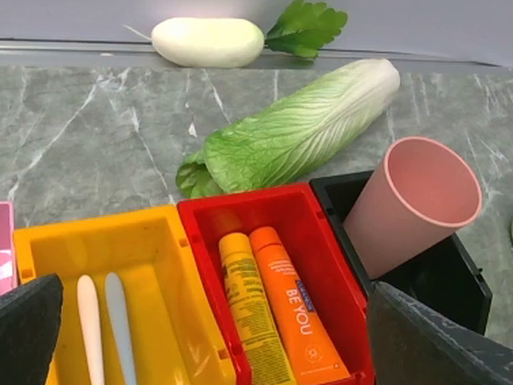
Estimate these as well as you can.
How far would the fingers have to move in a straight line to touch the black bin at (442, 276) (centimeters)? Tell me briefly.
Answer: Approximately 39.4 centimeters.
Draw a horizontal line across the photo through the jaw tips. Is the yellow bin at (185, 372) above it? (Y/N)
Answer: N.
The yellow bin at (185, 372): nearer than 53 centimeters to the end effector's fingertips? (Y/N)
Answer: Y
